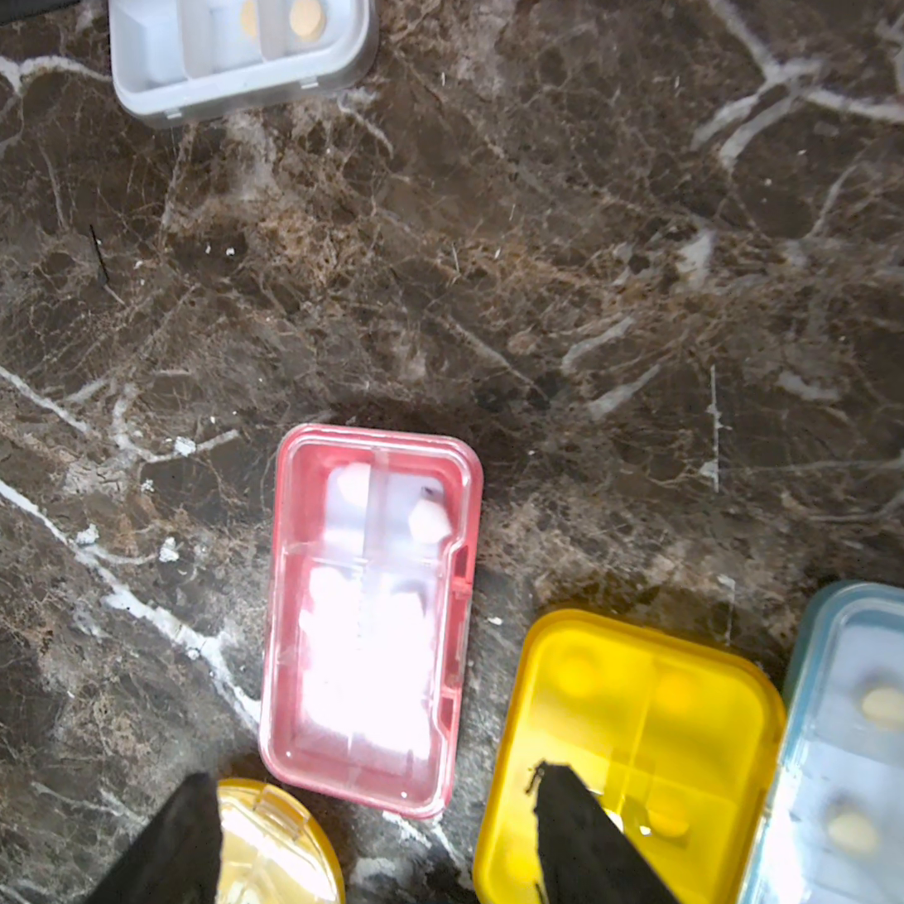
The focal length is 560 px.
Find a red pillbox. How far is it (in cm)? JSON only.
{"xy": [367, 617], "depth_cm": 18.6}
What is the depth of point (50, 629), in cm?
24.1
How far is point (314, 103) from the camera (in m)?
0.192
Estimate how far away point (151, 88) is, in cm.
19.6
